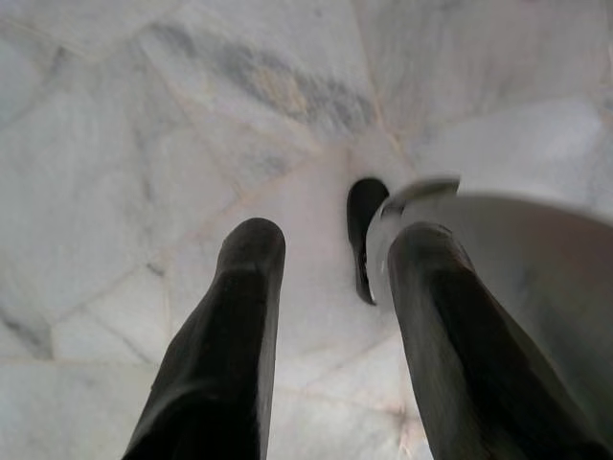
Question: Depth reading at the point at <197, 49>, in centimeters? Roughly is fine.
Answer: The point at <197, 49> sits about 62 centimeters away.

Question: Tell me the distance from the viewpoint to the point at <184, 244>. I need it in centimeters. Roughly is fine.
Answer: Around 63 centimeters.

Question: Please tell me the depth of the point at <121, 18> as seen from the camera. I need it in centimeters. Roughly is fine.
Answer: It's roughly 62 centimeters from the lens.

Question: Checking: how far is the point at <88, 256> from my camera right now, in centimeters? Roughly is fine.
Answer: 64 centimeters, roughly.

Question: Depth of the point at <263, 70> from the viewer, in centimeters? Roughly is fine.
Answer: I'd say 61 centimeters.

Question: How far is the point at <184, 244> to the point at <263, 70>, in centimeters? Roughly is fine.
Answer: Roughly 31 centimeters in a straight line.

